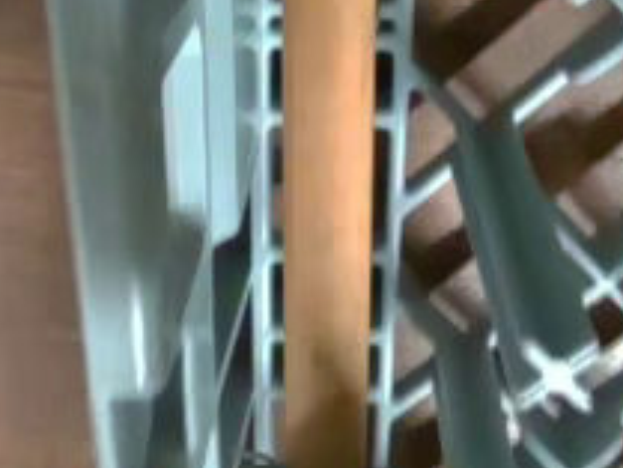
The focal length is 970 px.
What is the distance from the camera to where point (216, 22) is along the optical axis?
0.449ft

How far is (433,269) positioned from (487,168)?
58 mm

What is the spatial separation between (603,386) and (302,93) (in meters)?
0.177

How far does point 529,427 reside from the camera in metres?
0.221

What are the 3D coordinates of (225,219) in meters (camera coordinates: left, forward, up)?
(0.014, 0.155, 0.003)

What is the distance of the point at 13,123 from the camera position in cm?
21.4

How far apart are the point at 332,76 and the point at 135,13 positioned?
0.109ft

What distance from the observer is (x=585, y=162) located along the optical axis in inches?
8.32

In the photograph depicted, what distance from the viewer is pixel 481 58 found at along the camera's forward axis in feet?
0.655

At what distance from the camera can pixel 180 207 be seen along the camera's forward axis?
0.144 metres

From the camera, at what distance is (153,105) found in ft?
0.358

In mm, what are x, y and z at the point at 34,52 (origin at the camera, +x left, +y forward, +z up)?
(59, 206, 39)

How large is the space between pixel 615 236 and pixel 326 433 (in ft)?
0.427

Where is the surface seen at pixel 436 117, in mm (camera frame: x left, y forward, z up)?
(-26, 200, 24)

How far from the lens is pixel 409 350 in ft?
0.721

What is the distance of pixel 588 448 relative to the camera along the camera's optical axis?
0.726 ft
